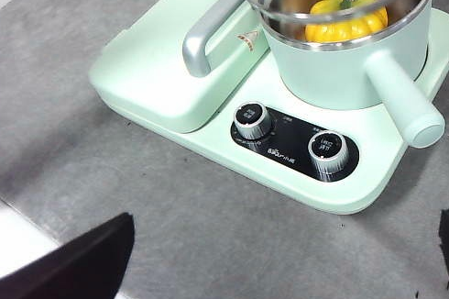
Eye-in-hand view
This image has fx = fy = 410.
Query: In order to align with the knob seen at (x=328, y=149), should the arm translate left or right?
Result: right
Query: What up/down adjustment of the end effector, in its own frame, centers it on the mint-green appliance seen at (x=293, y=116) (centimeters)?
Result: down: 6.5 centimeters
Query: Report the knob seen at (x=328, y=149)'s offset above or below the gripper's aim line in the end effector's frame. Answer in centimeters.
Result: down: 7.4 centimeters
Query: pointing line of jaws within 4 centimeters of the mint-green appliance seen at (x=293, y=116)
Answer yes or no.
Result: no
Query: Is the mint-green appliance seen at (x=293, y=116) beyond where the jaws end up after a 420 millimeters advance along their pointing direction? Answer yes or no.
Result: no
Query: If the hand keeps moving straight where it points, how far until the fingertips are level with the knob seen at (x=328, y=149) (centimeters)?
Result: 21.5 centimeters
